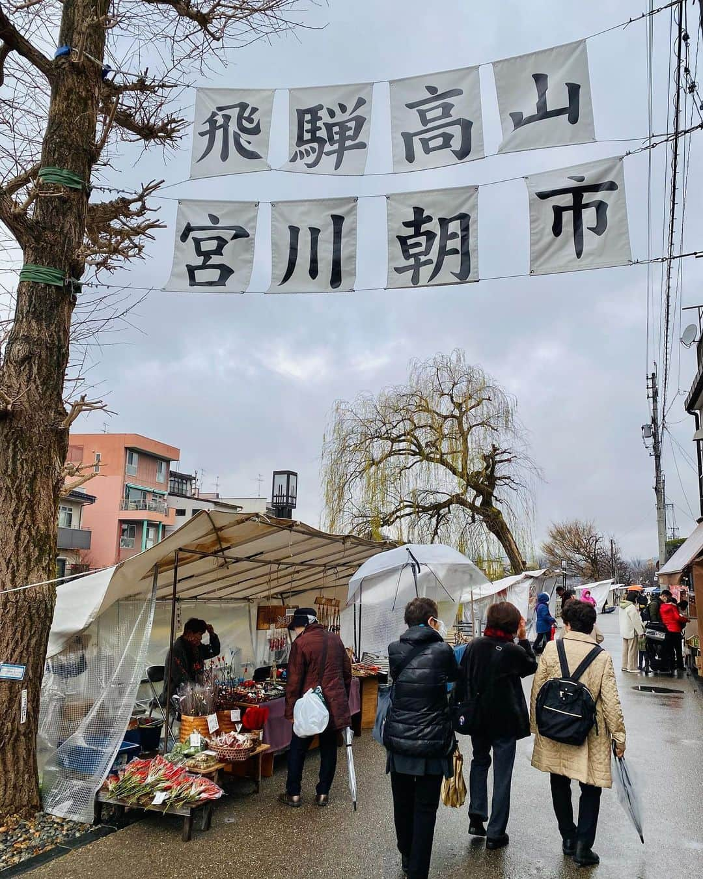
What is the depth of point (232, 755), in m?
5.652
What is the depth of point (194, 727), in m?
5.902
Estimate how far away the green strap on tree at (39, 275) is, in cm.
557.0
